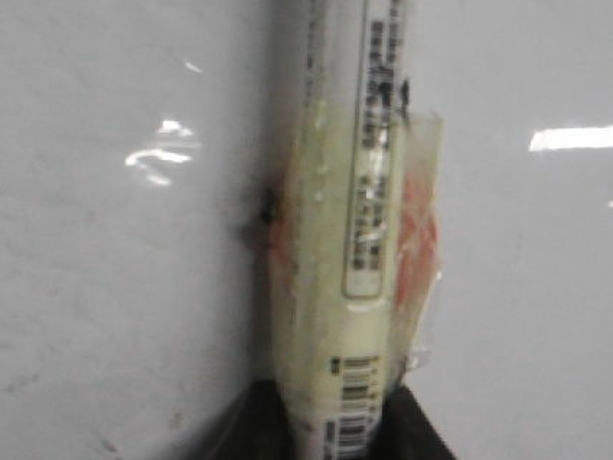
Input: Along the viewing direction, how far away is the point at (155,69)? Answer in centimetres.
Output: Approximately 10.8cm.
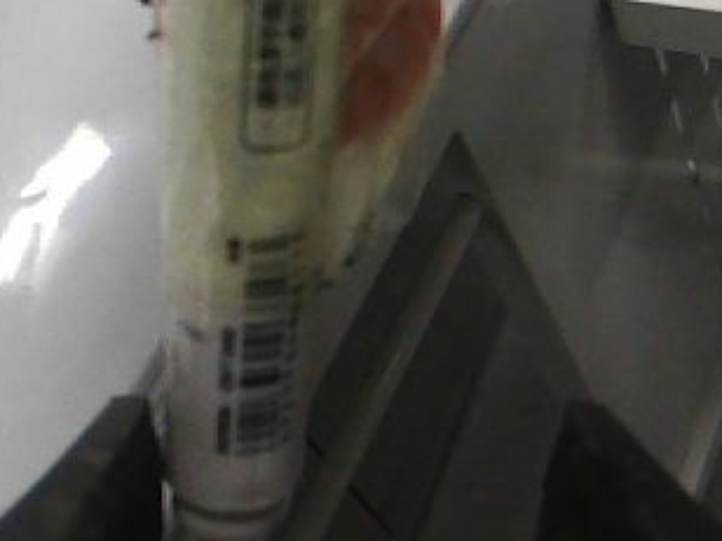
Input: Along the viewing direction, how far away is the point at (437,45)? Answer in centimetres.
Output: Approximately 11.2cm.
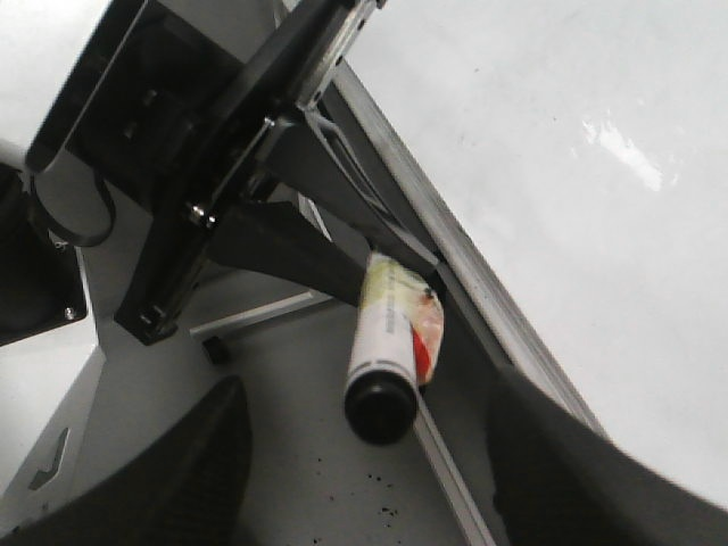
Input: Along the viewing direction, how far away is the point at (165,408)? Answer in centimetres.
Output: Approximately 121.8cm.
